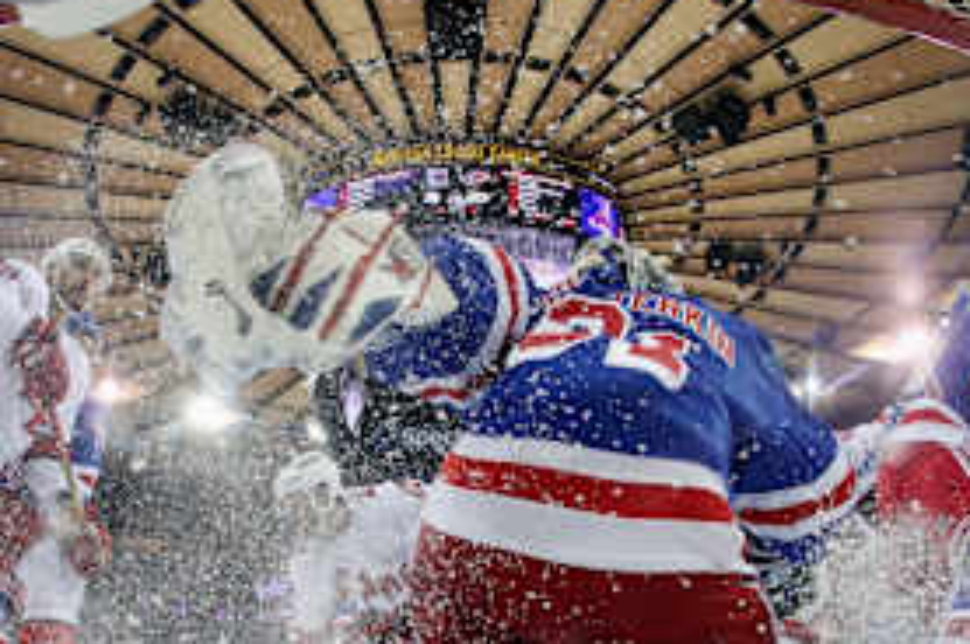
**Question:** In three-dimensional space, how far apart are the player crouching on ice seen at (569, 530) and the blue hockey jersey seen at (625, 432)? Tell me briefly.
**Answer:** Roughly 0.15 m.

**Question:** Camera-to-blue hockey jersey seen at (625, 432) range? Tell me briefly.
**Answer:** Estimated at 1.67 m.

